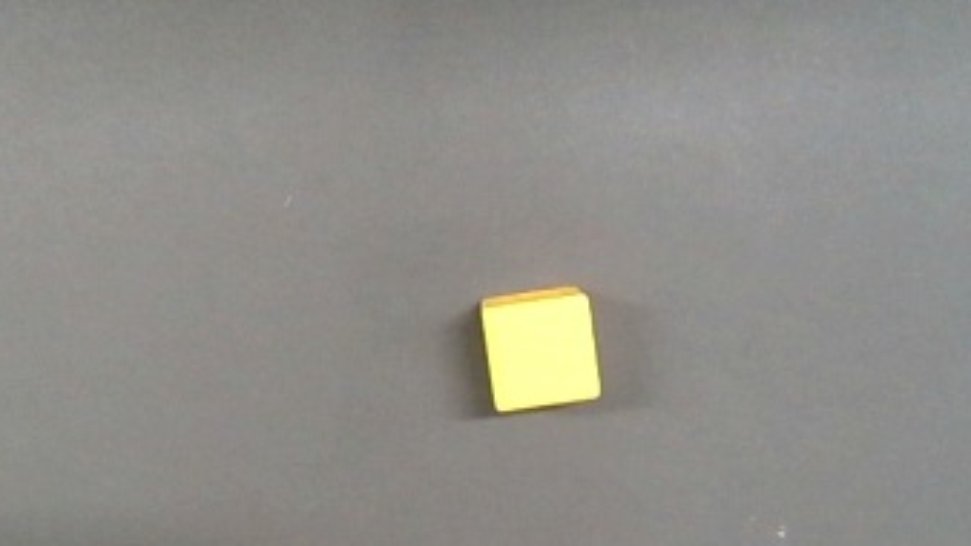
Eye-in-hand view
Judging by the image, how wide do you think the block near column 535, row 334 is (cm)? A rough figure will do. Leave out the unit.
5
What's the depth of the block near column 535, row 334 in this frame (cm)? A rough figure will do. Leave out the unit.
52
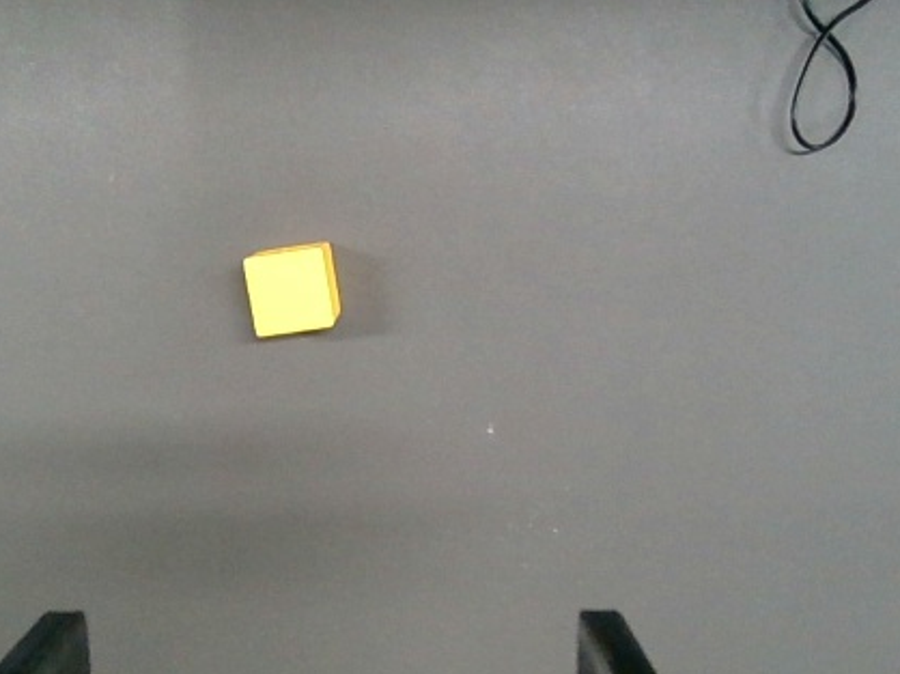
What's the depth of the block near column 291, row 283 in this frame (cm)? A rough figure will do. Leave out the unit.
52
